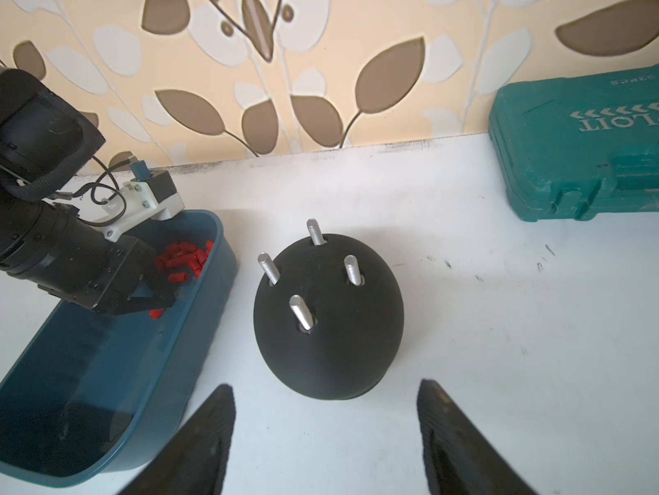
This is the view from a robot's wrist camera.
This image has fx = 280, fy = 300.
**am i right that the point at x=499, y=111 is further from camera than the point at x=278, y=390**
yep

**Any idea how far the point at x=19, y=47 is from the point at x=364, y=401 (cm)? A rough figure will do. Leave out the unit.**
70

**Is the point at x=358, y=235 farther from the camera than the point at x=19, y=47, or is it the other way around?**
point at x=19, y=47

